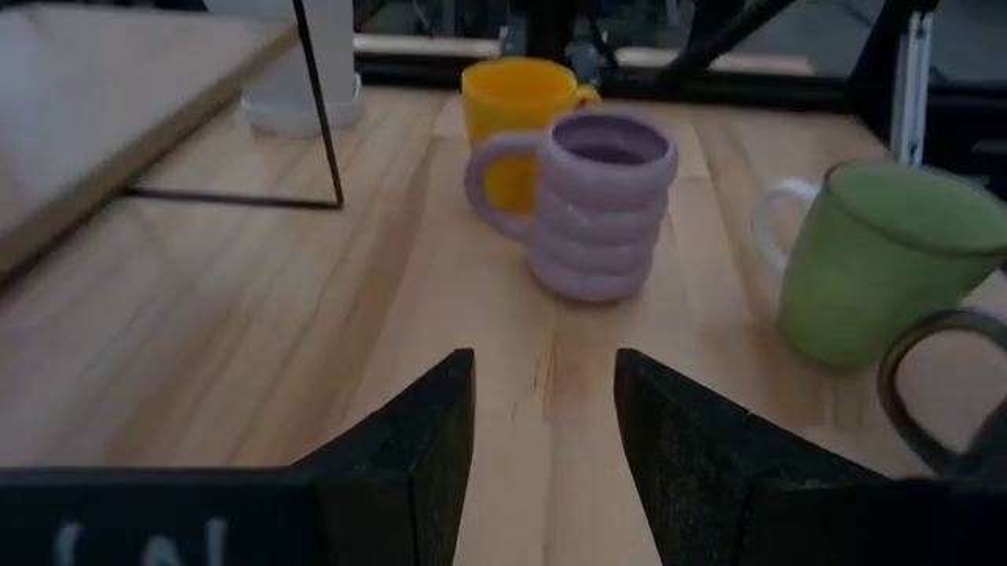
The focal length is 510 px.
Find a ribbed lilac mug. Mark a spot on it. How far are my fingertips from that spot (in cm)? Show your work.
Where the fingertips would meet: pixel (554, 377), depth ≈ 11.0 cm
Ribbed lilac mug: pixel (598, 205), depth ≈ 29.2 cm
Ahead = object depth − fingertip depth = 29.2 − 11.0 = 18.2 cm
Right of the fingertips ≈ 4.2 cm
Down from the fingertips ≈ -6.7 cm
Straight-line distance = √(ahead² + right² + down²) = √(18.2² + 4.2² + (-6.7)²) = 19.8 cm
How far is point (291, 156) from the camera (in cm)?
49.3
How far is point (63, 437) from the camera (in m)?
0.27
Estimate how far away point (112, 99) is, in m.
0.24
